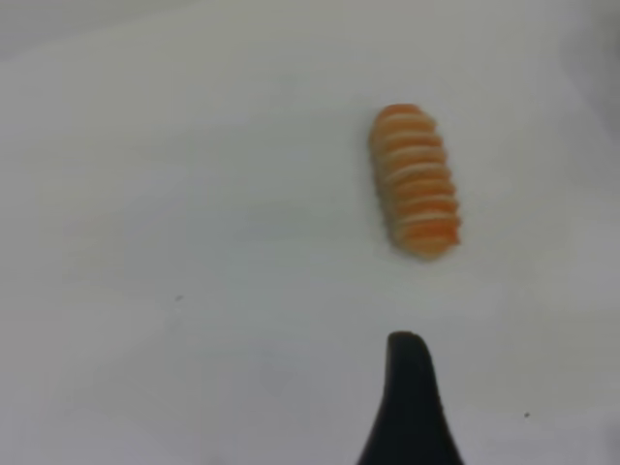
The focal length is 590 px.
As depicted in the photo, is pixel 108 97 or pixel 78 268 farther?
pixel 108 97

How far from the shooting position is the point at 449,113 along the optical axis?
1.879 ft

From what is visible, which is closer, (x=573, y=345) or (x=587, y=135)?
(x=573, y=345)

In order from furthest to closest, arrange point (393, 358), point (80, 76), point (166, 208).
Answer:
point (80, 76) > point (166, 208) > point (393, 358)

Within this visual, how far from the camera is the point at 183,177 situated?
0.537m

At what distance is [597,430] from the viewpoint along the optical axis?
0.457 m

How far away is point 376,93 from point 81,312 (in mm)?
334

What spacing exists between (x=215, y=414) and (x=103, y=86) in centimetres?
33.1

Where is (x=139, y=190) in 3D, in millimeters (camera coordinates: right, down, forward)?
(-157, -44, 531)

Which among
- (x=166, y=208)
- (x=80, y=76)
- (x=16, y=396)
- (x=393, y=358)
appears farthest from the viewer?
(x=80, y=76)

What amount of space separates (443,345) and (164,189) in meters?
0.277

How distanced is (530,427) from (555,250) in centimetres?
15.4

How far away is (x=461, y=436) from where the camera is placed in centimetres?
45.3

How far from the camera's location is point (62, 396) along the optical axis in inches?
17.99

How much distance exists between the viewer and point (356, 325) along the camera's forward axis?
0.486 metres

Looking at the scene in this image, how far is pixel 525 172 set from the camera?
0.549m

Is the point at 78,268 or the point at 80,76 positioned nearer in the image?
the point at 78,268

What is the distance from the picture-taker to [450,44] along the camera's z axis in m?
0.606

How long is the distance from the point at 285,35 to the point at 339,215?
0.209 m

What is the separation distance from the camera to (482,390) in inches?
18.40

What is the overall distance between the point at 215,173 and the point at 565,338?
0.330m

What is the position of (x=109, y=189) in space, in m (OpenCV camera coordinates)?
(-0.183, -0.045, 0.530)

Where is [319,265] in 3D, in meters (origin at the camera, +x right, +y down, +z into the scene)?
(0.002, 0.023, 0.507)
